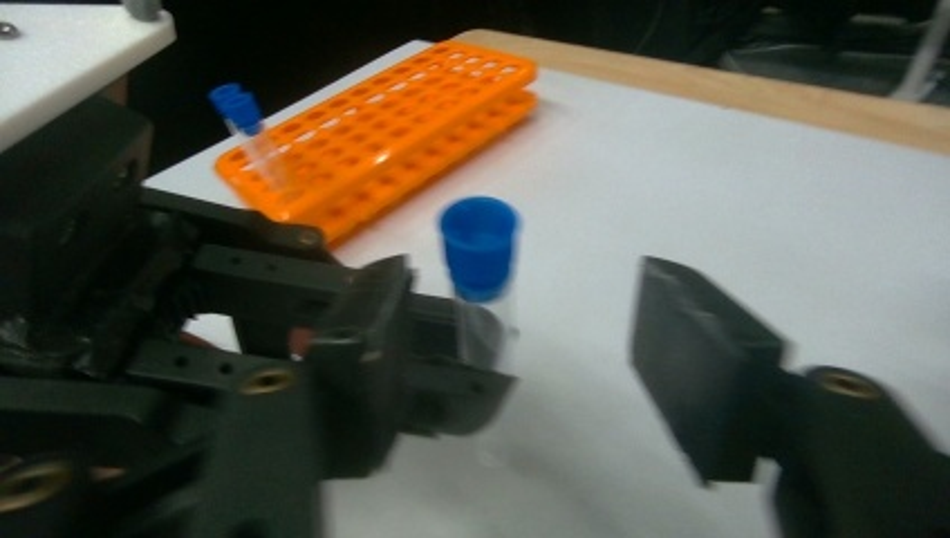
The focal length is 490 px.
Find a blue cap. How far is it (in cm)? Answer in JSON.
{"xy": [480, 218], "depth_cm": 10.3}
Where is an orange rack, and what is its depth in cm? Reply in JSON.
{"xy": [368, 146], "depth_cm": 34.8}
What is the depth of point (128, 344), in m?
0.117
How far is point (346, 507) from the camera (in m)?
0.214
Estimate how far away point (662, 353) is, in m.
0.090
